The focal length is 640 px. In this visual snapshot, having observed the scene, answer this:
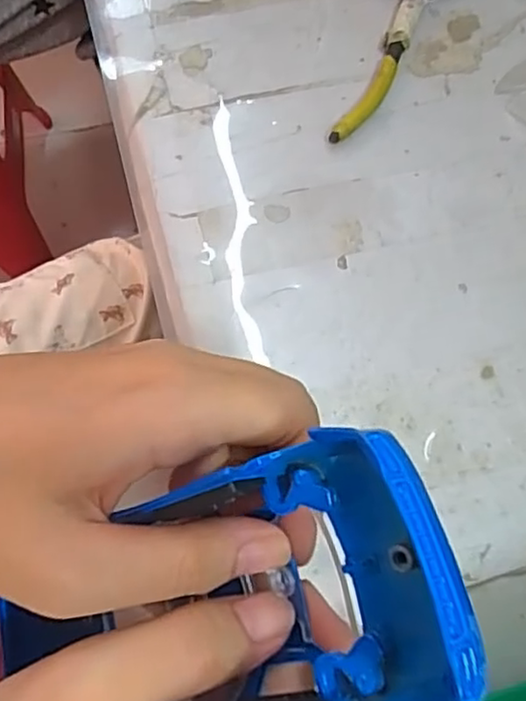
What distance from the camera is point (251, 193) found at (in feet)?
1.048

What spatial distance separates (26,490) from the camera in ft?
0.476

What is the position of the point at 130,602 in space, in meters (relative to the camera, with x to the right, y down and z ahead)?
(-0.030, 0.056, 0.154)

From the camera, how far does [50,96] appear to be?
1102mm

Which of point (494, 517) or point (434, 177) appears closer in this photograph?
point (494, 517)

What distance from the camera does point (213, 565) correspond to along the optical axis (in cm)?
16.0

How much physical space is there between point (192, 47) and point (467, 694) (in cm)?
32.4

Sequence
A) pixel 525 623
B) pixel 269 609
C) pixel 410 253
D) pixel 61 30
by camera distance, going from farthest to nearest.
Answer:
pixel 61 30, pixel 410 253, pixel 525 623, pixel 269 609

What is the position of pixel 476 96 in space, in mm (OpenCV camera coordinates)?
(120, -144, 352)

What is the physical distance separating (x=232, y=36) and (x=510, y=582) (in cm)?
30.1

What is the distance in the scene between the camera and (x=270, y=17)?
351 mm

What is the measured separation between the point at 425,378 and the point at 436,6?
0.227 meters

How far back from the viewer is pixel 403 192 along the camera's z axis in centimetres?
32.8

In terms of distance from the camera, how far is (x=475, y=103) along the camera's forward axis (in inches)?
13.78

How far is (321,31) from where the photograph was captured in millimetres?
348

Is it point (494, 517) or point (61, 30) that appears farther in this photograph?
point (61, 30)

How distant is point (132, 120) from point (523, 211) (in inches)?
8.31

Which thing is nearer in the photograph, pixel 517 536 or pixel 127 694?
pixel 127 694

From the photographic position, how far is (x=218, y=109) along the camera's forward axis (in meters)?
0.328

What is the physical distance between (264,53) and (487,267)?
0.167 m

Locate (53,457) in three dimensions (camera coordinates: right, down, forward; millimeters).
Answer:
(-47, 23, 146)

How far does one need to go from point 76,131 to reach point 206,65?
91.3cm

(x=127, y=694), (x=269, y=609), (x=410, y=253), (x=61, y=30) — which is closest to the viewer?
(x=127, y=694)
